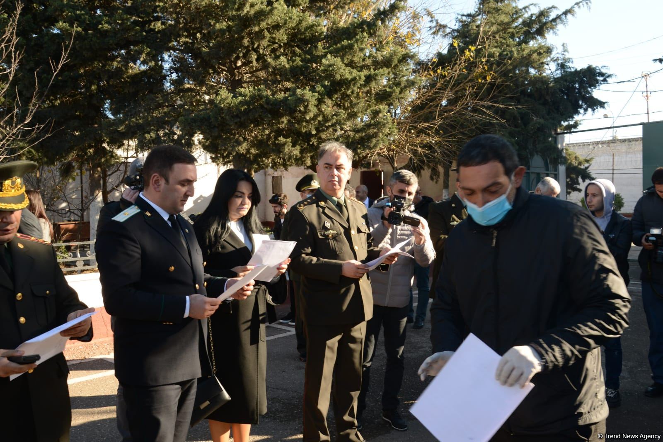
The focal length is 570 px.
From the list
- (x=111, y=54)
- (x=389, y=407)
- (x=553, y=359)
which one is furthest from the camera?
(x=111, y=54)

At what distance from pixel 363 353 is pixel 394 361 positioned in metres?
0.29

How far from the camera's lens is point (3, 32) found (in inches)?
512

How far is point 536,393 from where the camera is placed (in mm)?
2197

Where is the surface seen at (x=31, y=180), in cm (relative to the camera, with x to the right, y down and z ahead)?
(-895, -119, 1700)

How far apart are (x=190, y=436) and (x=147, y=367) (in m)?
2.14

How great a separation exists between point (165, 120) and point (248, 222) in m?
11.4

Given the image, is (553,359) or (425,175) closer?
(553,359)

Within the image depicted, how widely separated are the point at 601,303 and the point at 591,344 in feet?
0.52

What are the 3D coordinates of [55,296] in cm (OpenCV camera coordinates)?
(-141, 39, 292)

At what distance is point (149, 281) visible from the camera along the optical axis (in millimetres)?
2922

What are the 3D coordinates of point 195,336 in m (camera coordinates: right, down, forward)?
(-0.74, 0.62, 3.08)

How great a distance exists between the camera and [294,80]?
49.7 ft

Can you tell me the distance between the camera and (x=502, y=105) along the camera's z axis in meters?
21.6

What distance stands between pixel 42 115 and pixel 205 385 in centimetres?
1373

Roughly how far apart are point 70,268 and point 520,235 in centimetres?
949

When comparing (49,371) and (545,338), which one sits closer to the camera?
(545,338)

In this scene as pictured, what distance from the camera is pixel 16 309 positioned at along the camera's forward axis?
2658 mm

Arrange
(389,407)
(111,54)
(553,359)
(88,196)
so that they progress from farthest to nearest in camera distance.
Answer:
(88,196), (111,54), (389,407), (553,359)

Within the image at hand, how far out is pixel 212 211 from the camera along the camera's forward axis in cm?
414

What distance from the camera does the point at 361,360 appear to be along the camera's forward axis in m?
4.38

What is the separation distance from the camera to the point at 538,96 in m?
25.0

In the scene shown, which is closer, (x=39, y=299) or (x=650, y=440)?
(x=39, y=299)
